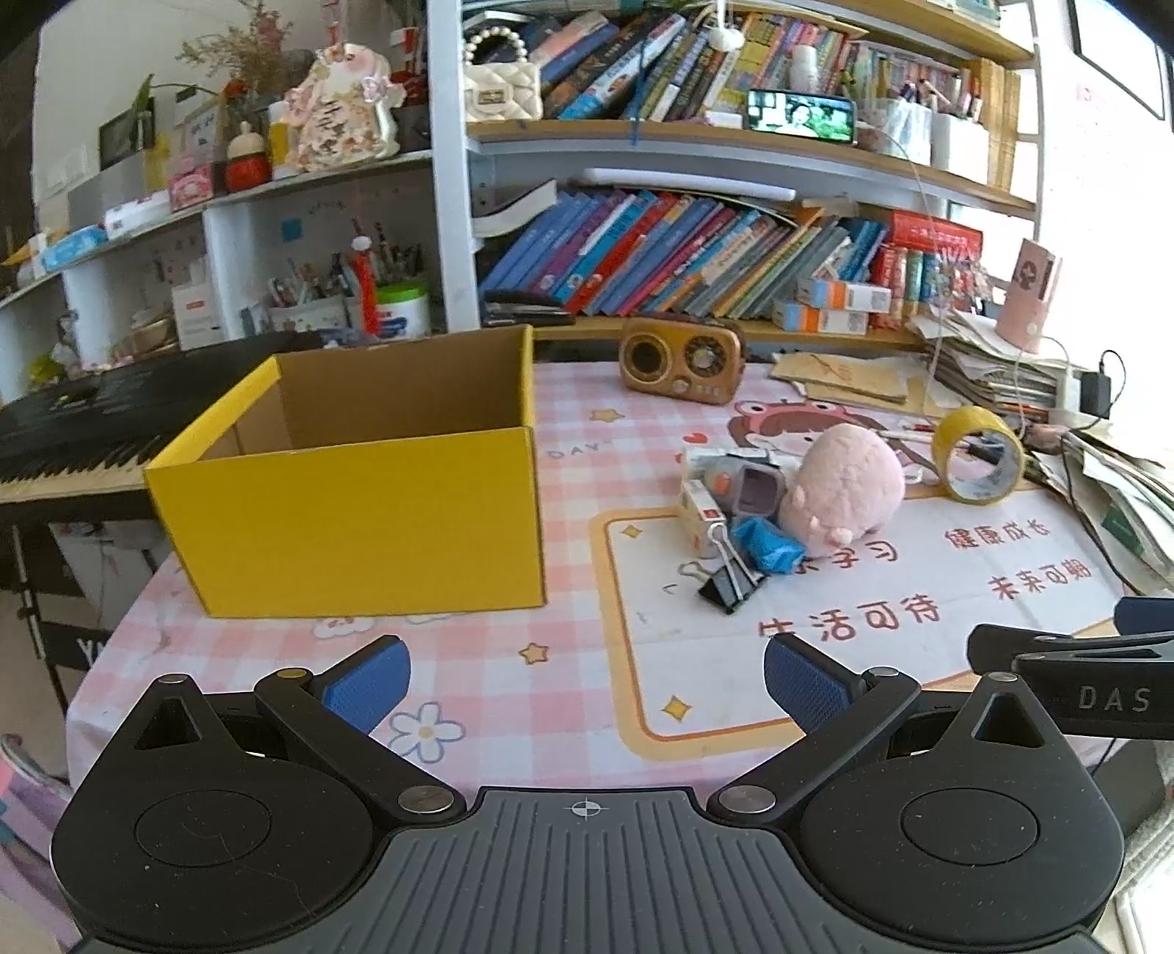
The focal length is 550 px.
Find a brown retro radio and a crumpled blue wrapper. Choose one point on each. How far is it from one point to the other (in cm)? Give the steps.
Brown retro radio: at (679, 360), depth: about 57.9 cm
Crumpled blue wrapper: at (767, 547), depth: about 33.7 cm
Difference in the image plane: about 18.6 cm
Depth difference = 57.9 - 33.7 = 24.2 cm
Straight-line distance = sqrt(difference in the image plane^2 + depth difference^2) = sqrt(18.6^2 + 24.2^2) = 30.5 cm
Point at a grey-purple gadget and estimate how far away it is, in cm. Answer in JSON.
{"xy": [753, 489], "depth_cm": 36.9}
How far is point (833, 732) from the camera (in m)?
0.072
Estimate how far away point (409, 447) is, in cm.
25.9
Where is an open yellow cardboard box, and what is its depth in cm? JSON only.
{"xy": [353, 507], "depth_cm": 27.4}
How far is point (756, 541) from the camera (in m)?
0.346
